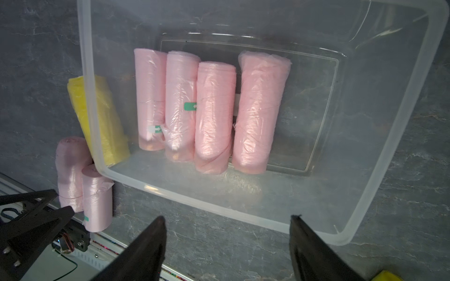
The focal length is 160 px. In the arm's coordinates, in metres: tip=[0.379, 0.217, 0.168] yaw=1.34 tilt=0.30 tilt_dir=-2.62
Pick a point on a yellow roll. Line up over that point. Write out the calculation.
Yellow roll: pixel (114, 142)
Spot straight below the gripper: (244, 157)
Error right in the image ≈ -0.213 m
Error up in the image ≈ 0.000 m
Image right, in the arm's axes = (cos(yaw), sin(yaw)) = (cos(1.34), sin(1.34)) = (0.229, 0.973)
Image up, in the arm's axes = (-sin(yaw), cos(yaw)) = (-0.973, 0.229)
Move = error right × image right + error up × image up = -0.213 × (0.229, 0.973) + 0.000 × (-0.973, 0.229) = (-0.049, -0.207) m
Target = tip + move = (0.379, 0.217) + (-0.049, -0.207) = (0.330, 0.010) m
Distance to move = √((-0.049)² + (-0.207)²) = 0.213 m
Lined up already (within 0.02 m)? 0.213 ≥ 0.02, so no
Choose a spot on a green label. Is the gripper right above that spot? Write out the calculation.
Green label: pixel (189, 105)
Spot straight below the gripper: (244, 157)
Error right in the image ≈ -0.071 m
Error up in the image ≈ 0.059 m
Image right, in the arm's axes = (cos(yaw), sin(yaw)) = (cos(1.34), sin(1.34)) = (0.229, 0.973)
Image up, in the arm's axes = (-sin(yaw), cos(yaw)) = (-0.973, 0.229)
Move = error right × image right + error up × image up = -0.071 × (0.229, 0.973) + 0.059 × (-0.973, 0.229) = (-0.074, -0.056) m
Target = tip + move = (0.379, 0.217) + (-0.074, -0.056) = (0.305, 0.161) m
Distance to move = √((-0.074)² + (-0.056)²) = 0.093 m
Lined up (within 0.02 m)? 0.093 ≥ 0.02, so no
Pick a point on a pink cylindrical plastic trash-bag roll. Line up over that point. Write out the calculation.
Pink cylindrical plastic trash-bag roll: pixel (266, 68)
Spot straight below the gripper: (244, 157)
Error right in the image ≈ 0.019 m
Error up in the image ≈ 0.097 m
Image right, in the arm's axes = (cos(yaw), sin(yaw)) = (cos(1.34), sin(1.34)) = (0.229, 0.973)
Image up, in the arm's axes = (-sin(yaw), cos(yaw)) = (-0.973, 0.229)
Move = error right × image right + error up × image up = 0.019 × (0.229, 0.973) + 0.097 × (-0.973, 0.229) = (-0.090, 0.041) m
Target = tip + move = (0.379, 0.217) + (-0.090, 0.041) = (0.289, 0.258) m
Distance to move = √((-0.090)² + 0.041²) = 0.099 m
Lined up already (within 0.02 m)? 0.099 ≥ 0.02, so no
